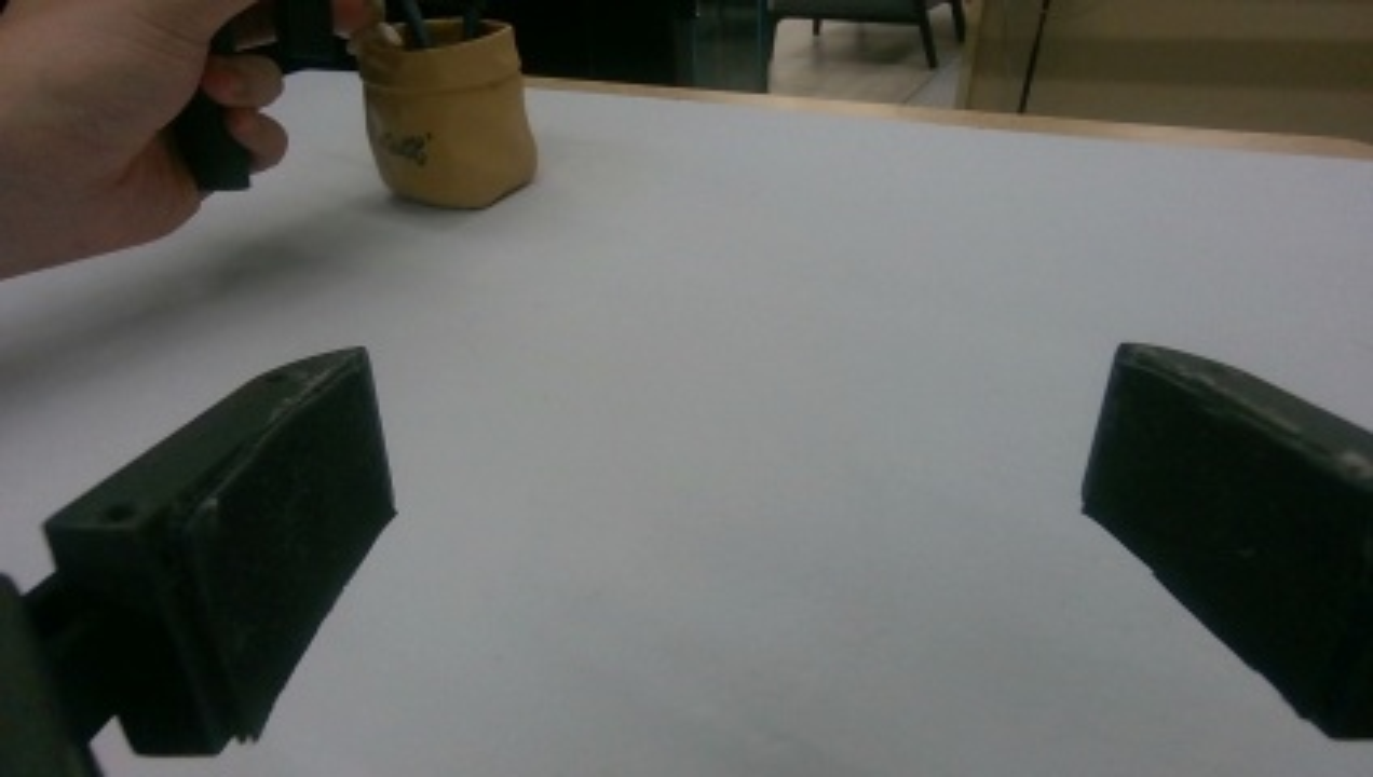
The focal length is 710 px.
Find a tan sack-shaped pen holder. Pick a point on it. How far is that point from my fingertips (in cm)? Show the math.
Where the fingertips would meet: pixel (741, 429), depth: about 11.2 cm
Tan sack-shaped pen holder: pixel (451, 137), depth: about 33.5 cm
Forward = object depth - fingertip depth = 33.5 - 11.2 = 22.3 cm
Right of the fingertips: about -12.1 cm
Down from the fingertips: about -12.6 cm
Total distance = sqrt(forward^2 + right^2 + down^2) = sqrt(22.3^2 + (-12.1)^2 + (-12.6)^2) = 28.3 cm
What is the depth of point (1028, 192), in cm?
32.8
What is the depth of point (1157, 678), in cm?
13.9
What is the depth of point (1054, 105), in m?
1.39
